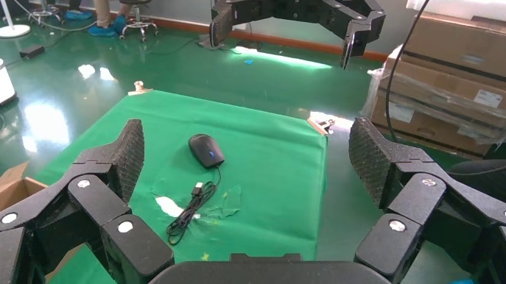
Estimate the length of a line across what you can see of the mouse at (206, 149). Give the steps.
True span ≈ 5.9 cm
Edge pixels: (194, 157), (217, 144)
Apparent span = √((217 − 194)² + (157 − 144)²) = 26 px
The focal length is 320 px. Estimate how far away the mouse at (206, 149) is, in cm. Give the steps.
Distance = focal length × true span ÷ apparent span = 320 × 5.9 ÷ 26 = 72.6 cm
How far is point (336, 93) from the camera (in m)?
2.292
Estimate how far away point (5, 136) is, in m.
1.734
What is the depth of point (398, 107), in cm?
172.3
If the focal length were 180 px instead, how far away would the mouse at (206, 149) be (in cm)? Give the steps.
Distance = focal length × true span ÷ apparent span = 180 × 5.9 ÷ 26 = 40.8 cm
